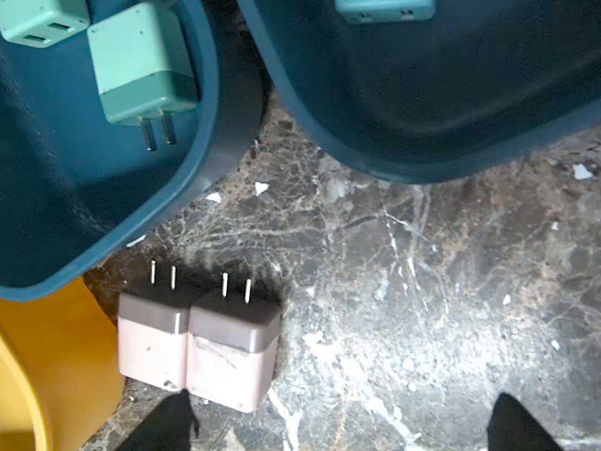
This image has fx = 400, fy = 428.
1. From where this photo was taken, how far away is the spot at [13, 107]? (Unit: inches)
10.0
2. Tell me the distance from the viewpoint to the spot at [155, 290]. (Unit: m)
0.225
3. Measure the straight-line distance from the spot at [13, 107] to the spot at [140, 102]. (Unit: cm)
11.5
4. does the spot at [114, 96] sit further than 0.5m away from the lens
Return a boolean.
false
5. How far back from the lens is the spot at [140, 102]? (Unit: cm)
19.5
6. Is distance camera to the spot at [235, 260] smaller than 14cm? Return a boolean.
false
